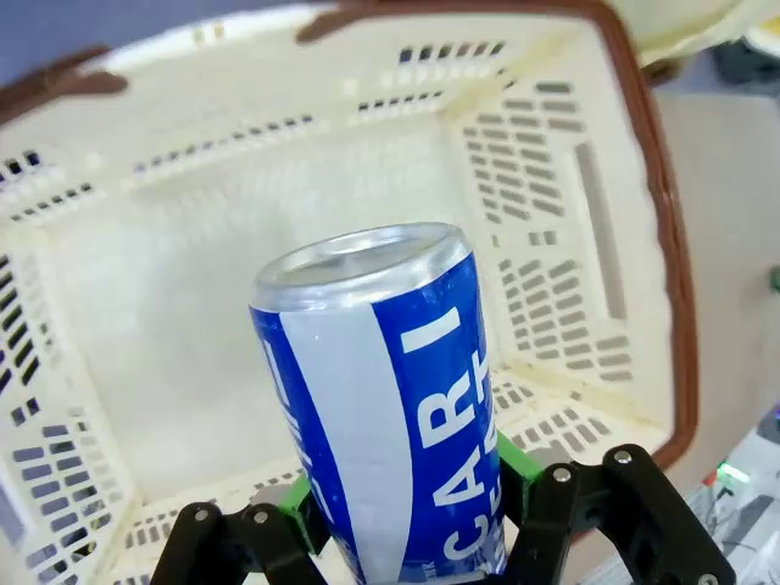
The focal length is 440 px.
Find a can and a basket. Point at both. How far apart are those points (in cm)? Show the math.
Can: at (367, 317), depth ≈ 7.8 cm
Basket: at (174, 159), depth ≈ 24.5 cm
Gap across the image ≈ 17.1 cm
Depth gap = 24.5 - 7.8 = 16.7 cm
Total distance = √(gap across the image² + depth gap²) = √(17.1² + 16.7²) = 23.9 cm
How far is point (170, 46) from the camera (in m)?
0.12
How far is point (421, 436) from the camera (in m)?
0.09
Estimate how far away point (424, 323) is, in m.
0.08
